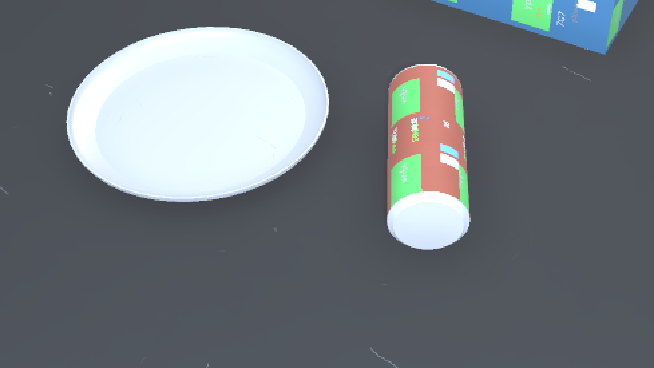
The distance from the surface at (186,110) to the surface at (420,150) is 20.1 cm.
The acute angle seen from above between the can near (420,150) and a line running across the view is 87 degrees.
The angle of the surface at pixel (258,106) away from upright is 90 degrees.
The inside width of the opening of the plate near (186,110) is 18.5 cm.
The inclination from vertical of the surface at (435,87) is 77 degrees.
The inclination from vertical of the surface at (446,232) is 0 degrees.
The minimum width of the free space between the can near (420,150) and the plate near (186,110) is 4.4 cm.
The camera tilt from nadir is 45 degrees.
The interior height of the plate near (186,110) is 1.2 cm.
